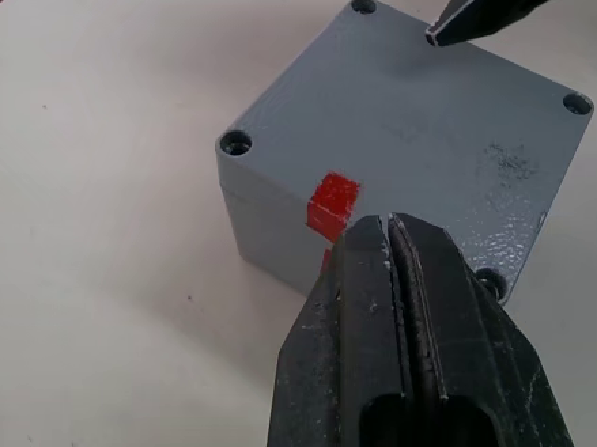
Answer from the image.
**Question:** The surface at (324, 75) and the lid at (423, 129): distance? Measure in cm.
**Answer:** I get 3.1 cm.

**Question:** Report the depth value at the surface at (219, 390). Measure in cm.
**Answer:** Approximately 15.2 cm.

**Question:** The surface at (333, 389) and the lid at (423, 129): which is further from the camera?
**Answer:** That would be the lid at (423, 129).

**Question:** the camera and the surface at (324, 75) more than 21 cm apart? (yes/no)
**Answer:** No

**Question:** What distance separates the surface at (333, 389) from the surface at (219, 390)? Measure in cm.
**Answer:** Best guess: 9.8 cm.

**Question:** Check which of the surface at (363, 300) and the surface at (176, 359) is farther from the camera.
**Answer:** The surface at (176, 359) is further away.

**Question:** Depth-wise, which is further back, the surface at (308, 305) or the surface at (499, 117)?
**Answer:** Looks like the surface at (499, 117).

